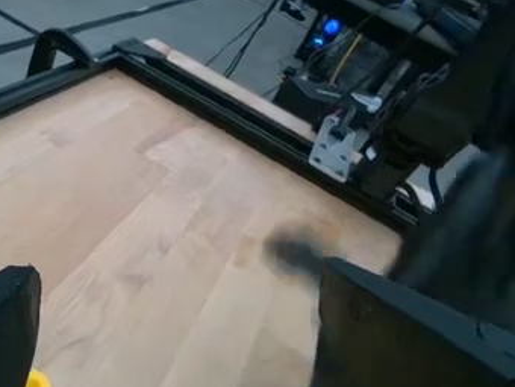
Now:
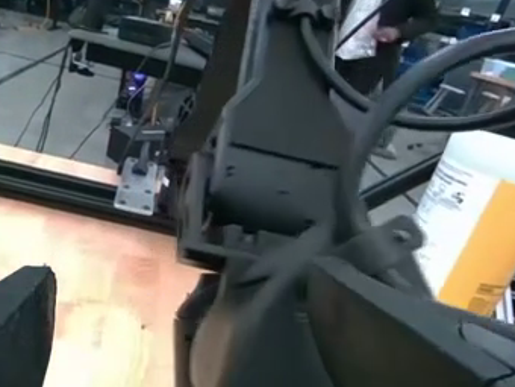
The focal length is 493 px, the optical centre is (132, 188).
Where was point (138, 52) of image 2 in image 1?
[364, 8]
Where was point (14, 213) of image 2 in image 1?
[212, 137]
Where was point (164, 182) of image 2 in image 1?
[368, 154]
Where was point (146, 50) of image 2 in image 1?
[373, 8]
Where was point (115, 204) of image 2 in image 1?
[310, 160]
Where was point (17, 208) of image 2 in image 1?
[215, 134]
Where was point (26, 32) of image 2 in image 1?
out of view
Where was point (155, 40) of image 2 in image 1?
out of view
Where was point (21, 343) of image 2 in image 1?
on the gripper
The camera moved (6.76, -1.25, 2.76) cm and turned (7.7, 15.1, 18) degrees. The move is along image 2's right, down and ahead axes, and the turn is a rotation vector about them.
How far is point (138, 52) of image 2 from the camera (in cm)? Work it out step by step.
In image 1: (364, 8)
Lens distortion: small
Corrected for the turn = (364, 8) rotated by (-7.7, -15.1, -18) degrees = (167, 52)
Shift in x = 167 - 138 = 29 px
Pixels from centre = 167 - 132 = 35 px
Depth = (focal length × move right - pixels from centre × move ahead) / shift = (493 × 6.76 - 35 × 2.76) / 29 = (3332.68 - 96.6) / 29 = 3236.08 / 29 = 111.6 cm
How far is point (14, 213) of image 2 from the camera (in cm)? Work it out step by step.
In image 1: (212, 137)
Lens distortion: small
Corrected for the turn = (212, 137) rotated by (-7.7, -15.1, -18) degrees = (74, 201)
Shift in x = 74 - 14 = 60 px
Pixels from centre = 74 - 132 = -58 px
Depth = (focal length × move right - pixels from centre × move ahead) / shift = (493 × 6.76 - (-58) × 2.76) / 60 = (3332.68 - (-160.08)) / 60 = 3492.76 / 60 = 58.2 cm
